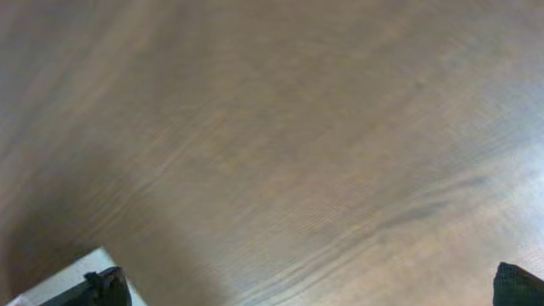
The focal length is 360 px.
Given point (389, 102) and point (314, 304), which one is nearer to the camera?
point (389, 102)

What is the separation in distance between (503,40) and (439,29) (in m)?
0.05

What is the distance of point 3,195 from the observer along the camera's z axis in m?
0.43

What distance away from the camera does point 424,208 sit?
0.29 meters

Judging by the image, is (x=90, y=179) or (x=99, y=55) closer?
(x=99, y=55)

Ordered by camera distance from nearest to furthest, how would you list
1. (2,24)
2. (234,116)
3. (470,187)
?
(470,187) < (234,116) < (2,24)

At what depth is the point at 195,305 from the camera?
0.39 metres

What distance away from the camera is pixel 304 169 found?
0.31 meters

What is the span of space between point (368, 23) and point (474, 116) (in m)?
0.11

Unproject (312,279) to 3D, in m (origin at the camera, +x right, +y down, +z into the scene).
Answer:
(0.039, 0.119, 0.335)

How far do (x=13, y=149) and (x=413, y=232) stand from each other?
0.42 m

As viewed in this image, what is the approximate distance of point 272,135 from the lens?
0.32 metres

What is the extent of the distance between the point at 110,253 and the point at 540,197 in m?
0.42

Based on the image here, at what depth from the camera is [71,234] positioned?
416 mm

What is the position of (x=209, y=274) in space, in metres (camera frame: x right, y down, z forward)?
(-0.062, 0.123, 0.370)

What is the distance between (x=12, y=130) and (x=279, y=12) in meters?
0.32

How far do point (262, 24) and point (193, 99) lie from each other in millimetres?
92

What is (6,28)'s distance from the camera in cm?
38.2

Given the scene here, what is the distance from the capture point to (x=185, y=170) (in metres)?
0.35

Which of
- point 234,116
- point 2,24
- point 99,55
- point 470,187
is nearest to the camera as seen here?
point 470,187

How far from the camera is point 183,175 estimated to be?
0.35 m

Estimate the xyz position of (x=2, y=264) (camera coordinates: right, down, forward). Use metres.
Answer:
(-0.326, 0.136, 0.462)

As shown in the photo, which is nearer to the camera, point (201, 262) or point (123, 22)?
point (123, 22)
